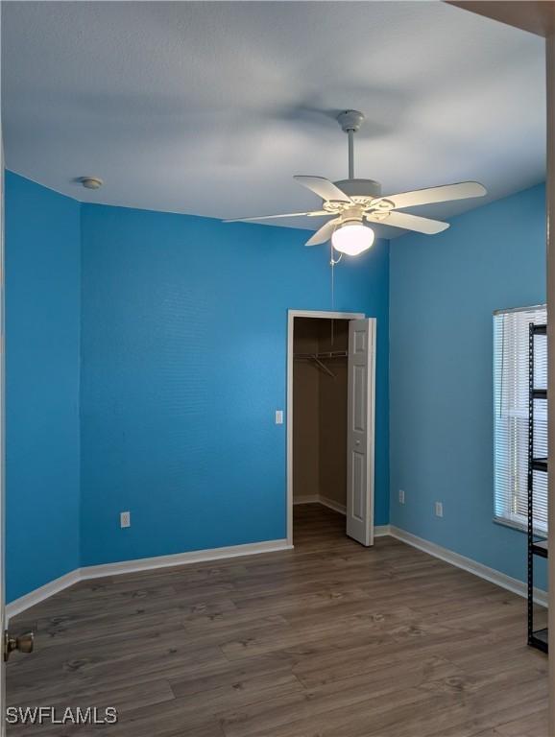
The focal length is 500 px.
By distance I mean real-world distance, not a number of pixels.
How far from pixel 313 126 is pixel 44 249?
82.2 inches

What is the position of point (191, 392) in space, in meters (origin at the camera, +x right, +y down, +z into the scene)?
(-0.72, 0.20, 4.20)

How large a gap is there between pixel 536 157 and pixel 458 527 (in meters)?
2.80

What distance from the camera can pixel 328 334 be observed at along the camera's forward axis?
6094 mm

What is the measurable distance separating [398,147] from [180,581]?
3340 mm

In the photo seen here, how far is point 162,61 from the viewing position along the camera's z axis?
2.07m

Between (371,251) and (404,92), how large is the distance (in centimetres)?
269

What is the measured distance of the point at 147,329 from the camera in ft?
13.3

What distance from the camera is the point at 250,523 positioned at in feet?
14.5

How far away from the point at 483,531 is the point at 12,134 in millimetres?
4097

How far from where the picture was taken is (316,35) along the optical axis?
74.6 inches

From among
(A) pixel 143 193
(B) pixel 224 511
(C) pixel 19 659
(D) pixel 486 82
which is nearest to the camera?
(D) pixel 486 82

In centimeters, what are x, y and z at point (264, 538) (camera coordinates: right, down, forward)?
(-11, 151, 446)

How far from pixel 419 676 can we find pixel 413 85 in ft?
9.41

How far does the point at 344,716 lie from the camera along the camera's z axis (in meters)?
2.30

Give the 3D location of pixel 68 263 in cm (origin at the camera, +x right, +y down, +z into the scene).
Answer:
(-156, -79, 377)

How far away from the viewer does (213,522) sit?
4273 mm

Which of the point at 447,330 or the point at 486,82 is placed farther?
the point at 447,330

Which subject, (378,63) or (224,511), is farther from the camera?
(224,511)

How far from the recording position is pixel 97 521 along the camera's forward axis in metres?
3.90

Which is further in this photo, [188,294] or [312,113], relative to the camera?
[188,294]

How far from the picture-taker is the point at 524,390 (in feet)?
11.8

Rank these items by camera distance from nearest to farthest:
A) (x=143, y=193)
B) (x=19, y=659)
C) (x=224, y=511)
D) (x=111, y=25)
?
(x=111, y=25), (x=19, y=659), (x=143, y=193), (x=224, y=511)
